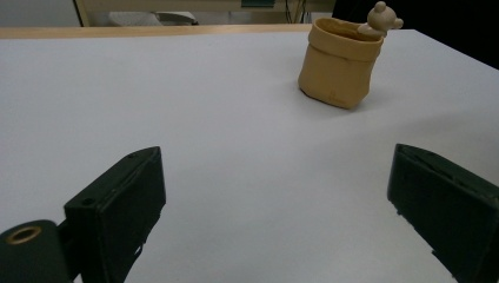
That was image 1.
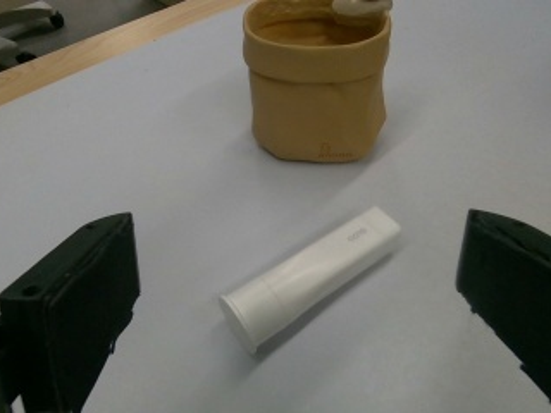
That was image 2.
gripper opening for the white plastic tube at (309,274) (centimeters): 2.3
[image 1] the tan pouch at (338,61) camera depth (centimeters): 26.4
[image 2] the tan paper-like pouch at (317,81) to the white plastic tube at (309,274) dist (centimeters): 9.5
